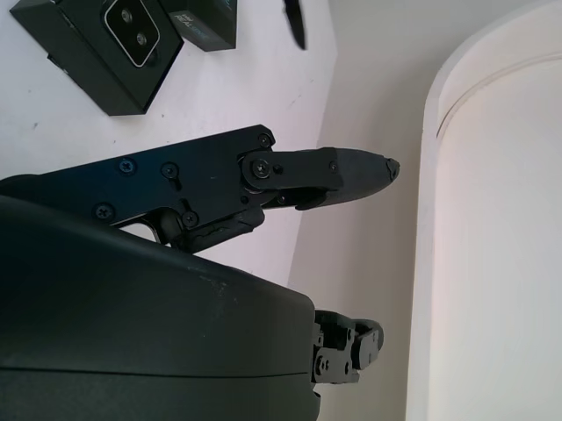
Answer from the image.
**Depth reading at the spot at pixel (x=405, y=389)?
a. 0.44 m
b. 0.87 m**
b

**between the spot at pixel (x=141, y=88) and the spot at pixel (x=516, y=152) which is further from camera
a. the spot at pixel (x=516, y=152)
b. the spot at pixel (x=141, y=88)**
a

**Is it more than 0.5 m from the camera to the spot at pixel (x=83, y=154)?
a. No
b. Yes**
a

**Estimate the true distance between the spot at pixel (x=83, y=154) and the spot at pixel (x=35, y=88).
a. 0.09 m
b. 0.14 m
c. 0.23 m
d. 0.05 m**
d

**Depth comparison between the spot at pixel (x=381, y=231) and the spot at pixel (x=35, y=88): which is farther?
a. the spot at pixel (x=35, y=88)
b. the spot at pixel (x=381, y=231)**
b

